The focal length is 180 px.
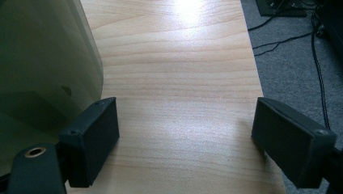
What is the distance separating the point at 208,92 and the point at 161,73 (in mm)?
35

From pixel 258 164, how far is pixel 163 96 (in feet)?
0.224

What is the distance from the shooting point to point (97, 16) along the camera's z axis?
0.153 meters

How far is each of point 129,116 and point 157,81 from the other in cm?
3.1

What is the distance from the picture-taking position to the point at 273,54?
0.969 metres

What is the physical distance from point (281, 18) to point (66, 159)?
4.536 ft

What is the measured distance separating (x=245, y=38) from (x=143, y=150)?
11.5cm

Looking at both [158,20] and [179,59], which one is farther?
[158,20]

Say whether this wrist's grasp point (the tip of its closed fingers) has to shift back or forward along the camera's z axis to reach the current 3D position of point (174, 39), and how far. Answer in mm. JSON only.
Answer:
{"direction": "forward", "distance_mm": 27}

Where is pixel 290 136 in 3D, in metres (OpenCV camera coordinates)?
(0.045, 0.015, 0.066)

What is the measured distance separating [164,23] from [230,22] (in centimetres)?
5.6

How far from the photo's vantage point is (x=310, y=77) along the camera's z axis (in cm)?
89.0

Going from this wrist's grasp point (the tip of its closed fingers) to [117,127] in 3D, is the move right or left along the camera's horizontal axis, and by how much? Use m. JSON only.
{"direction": "left", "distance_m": 0.040}

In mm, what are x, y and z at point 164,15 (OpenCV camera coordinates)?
(-6, -71, 153)

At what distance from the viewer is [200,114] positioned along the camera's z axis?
11.0 centimetres

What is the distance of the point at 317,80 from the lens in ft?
2.895

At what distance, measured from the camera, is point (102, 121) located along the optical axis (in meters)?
0.074

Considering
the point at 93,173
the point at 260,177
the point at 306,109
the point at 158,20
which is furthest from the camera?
the point at 306,109

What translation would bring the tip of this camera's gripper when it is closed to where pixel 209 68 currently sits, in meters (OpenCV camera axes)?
(0.019, -0.027, 0.014)

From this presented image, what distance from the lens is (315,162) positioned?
6.0 centimetres

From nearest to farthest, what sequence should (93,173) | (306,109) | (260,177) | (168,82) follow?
1. (93,173)
2. (260,177)
3. (168,82)
4. (306,109)

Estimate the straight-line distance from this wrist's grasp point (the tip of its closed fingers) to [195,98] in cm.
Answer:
0.9

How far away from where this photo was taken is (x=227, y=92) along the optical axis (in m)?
0.117

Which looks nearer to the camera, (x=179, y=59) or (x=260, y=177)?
(x=260, y=177)

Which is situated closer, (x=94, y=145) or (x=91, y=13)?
(x=94, y=145)

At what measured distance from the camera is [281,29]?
3.469ft

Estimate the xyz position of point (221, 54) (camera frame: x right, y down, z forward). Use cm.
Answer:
(3.9, -3.3, 13.3)
